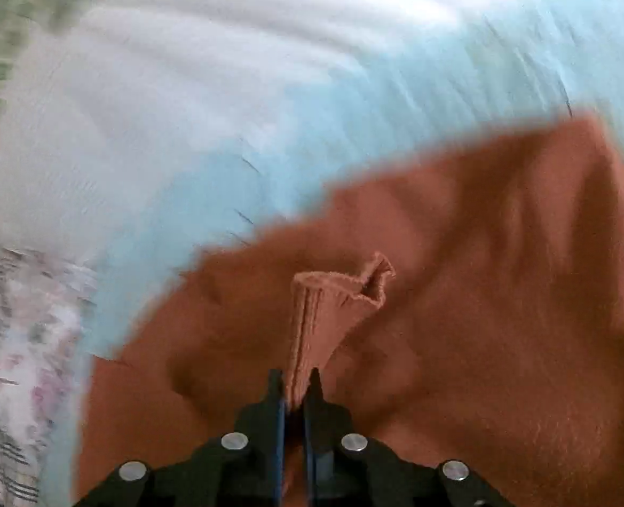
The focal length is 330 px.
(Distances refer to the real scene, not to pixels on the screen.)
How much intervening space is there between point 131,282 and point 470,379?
15.96 inches

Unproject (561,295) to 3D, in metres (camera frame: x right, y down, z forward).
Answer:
(0.100, 0.013, 0.103)

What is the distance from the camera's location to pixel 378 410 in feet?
0.44

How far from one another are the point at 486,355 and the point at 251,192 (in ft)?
0.76

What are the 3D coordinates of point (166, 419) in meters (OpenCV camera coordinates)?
(-0.109, 0.123, 0.207)

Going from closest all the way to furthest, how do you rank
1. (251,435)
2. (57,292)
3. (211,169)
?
1. (251,435)
2. (211,169)
3. (57,292)

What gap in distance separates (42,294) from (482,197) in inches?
28.60

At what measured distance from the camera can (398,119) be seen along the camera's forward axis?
217mm

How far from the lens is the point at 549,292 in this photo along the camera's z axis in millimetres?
106

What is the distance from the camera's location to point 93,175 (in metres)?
0.38

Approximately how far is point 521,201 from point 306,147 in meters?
0.18

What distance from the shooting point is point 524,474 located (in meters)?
0.08

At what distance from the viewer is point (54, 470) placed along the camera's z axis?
1.084 feet

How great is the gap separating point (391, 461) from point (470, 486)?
0.02 m

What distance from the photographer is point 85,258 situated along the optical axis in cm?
53.1

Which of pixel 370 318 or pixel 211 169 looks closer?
pixel 370 318

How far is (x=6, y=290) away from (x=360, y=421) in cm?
79.9

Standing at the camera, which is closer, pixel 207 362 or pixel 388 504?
pixel 388 504

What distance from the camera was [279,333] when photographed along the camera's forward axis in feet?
0.62

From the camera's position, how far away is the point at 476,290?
0.421 feet

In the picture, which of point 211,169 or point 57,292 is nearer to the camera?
point 211,169

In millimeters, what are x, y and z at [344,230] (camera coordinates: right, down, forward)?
(18, -13, 178)

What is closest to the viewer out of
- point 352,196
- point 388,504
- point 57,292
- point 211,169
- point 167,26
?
point 388,504
